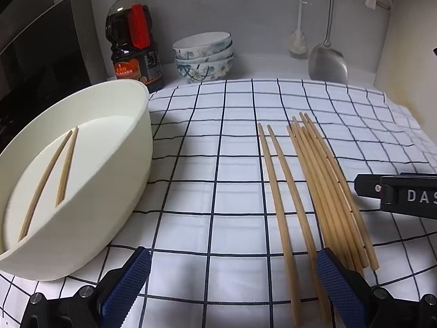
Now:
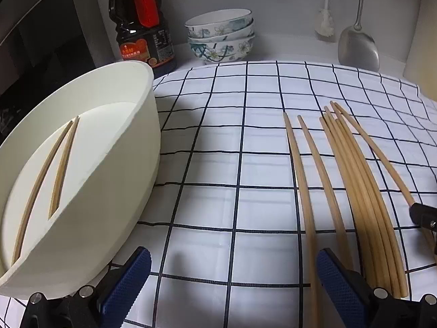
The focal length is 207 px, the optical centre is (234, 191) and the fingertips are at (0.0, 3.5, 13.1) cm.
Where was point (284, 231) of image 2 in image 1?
[253, 215]
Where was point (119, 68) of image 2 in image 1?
[117, 85]
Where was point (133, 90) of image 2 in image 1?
[130, 105]
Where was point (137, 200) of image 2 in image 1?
[132, 195]
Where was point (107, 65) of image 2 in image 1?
[106, 82]
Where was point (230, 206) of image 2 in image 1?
[209, 197]
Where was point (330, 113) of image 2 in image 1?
[297, 122]
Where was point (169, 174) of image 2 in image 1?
[159, 174]
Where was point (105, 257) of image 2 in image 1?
[100, 244]
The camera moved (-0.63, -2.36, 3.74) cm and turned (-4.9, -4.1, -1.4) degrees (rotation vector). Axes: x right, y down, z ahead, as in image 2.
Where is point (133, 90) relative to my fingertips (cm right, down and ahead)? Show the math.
Same point in image 1: (130, 105)
Lens distortion: too large to triangulate
Estimated depth ≈ 20.2 cm
Right of the camera ≈ -11.8 cm
Down from the camera ≈ -11.9 cm
Offset = (right, down, depth) − fingertips = (-11.8, -11.9, 20.2) − (0.0, 3.5, 13.1) = (-11.8, -15.4, 7.1) cm
Would the fingertips close on that exact spot? no
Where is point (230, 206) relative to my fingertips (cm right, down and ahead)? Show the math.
Same point in image 1: (209, 197)
Lens distortion: small
With the camera's turn undone = (209, 197) rotated by (4.9, 4.1, 1.4) degrees = (224, 179)
Disparity in y = 179 − 206 = -27 px
Pixels from centre = 179 − 191 = -12 px
Depth = (focal length × move down − pixels from centre × move ahead) ÷ disparity = (207 × (-2.36) − (-12) × 3.74) ÷ (-27) = (-488.52 − (-44.88)) ÷ (-27) = -443.64 ÷ (-27) = 16.4 cm
Right of the camera = (x − centre x) × depth ÷ focal length = (230 − 234) × 16.4 ÷ 207 = -0.3 cm
Down from the camera = (y − centre y) × depth ÷ focal length = (206 − 191) × 16.4 ÷ 207 = 1.2 cm
Offset = (right, down, depth) − fingertips = (-0.3, 1.2, 16.4) − (0.0, 3.5, 13.1) = (-0.3, -2.3, 3.3) cm
Would the fingertips close on that exact spot? no
